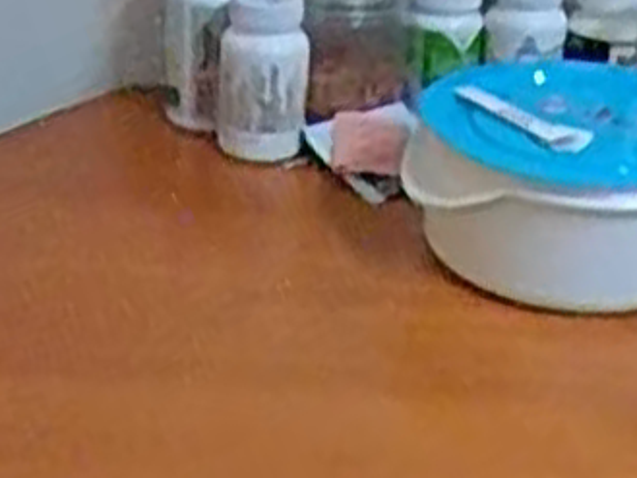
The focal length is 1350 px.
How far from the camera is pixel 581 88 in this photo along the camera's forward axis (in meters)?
0.707

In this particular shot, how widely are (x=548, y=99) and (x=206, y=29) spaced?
22.0 cm

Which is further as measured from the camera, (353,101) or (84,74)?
(84,74)

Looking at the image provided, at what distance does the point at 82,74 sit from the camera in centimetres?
95.2

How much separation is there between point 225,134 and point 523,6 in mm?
210

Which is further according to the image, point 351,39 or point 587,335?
point 351,39

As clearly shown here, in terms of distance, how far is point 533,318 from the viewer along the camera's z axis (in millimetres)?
628

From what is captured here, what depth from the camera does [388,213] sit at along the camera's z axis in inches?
28.79

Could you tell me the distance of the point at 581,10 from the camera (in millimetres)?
859

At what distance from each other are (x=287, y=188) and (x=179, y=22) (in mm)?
127

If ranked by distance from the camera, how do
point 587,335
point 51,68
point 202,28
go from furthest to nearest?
point 51,68 → point 202,28 → point 587,335

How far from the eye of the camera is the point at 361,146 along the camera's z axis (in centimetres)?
77.8

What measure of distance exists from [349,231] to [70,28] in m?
0.282

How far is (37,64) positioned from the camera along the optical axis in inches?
36.06

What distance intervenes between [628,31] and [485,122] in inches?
8.28

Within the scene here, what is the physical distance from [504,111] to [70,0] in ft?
1.085

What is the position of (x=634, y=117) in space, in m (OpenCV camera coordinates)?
(0.156, -0.060, 0.672)

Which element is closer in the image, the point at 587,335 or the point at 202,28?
the point at 587,335

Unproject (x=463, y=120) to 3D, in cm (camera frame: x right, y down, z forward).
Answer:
(7.0, -5.7, 65.4)

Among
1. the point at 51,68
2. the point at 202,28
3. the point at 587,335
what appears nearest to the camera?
the point at 587,335

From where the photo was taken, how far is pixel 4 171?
2.473ft

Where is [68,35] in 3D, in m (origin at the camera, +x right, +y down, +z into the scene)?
(-0.167, -0.136, 0.899)

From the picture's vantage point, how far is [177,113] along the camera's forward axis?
32.27 inches
